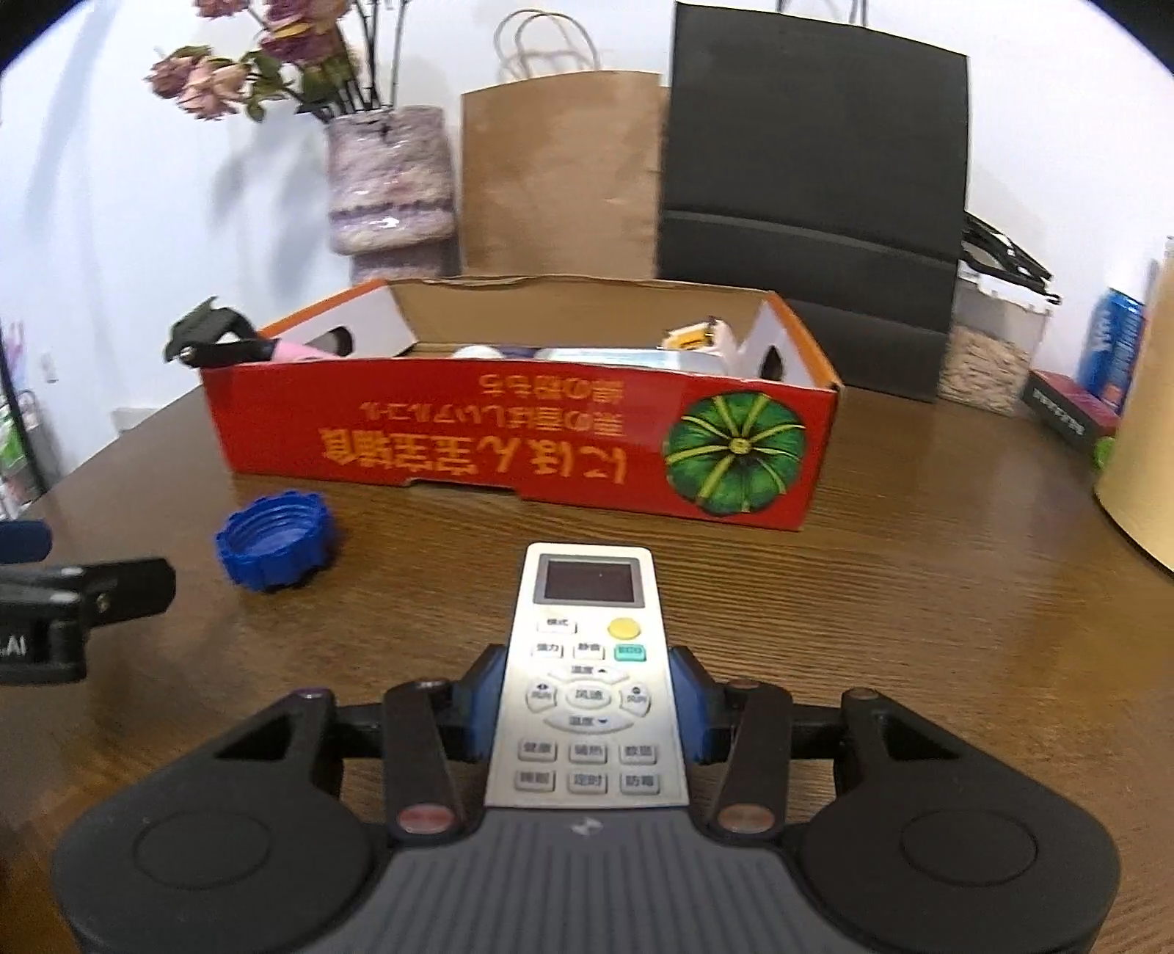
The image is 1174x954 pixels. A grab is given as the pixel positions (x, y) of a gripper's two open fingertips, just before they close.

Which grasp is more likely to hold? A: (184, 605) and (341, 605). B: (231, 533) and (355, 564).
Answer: B

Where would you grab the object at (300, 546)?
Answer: [[207, 588], [357, 523]]

